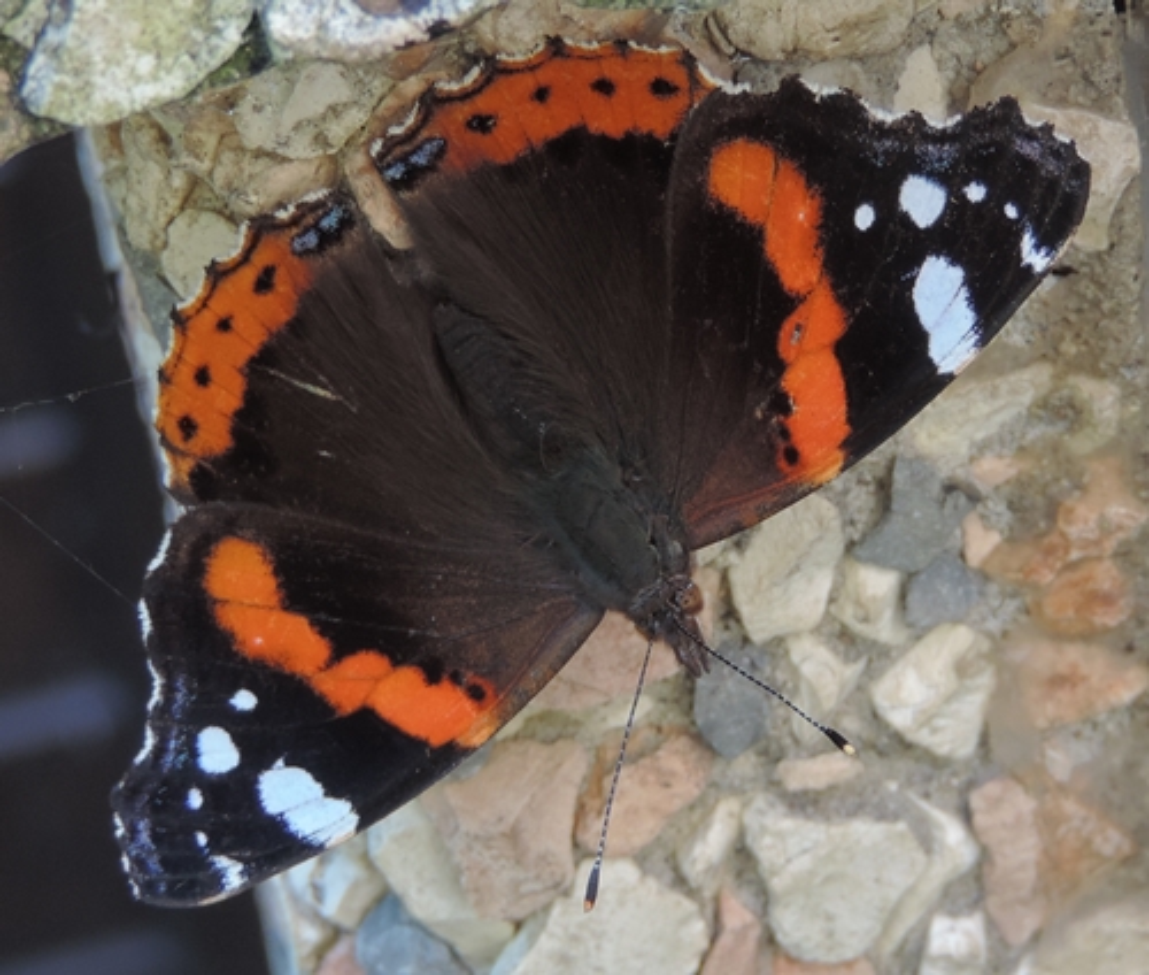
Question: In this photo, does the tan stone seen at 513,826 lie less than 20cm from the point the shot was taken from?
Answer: Yes.

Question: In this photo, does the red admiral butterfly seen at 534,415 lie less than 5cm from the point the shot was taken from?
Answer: No.

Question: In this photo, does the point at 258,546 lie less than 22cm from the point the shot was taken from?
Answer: Yes.

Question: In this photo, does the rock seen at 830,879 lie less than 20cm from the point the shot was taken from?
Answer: Yes.

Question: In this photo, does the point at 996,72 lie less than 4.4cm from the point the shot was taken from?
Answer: No.

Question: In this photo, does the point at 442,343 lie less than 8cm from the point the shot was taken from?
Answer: No.

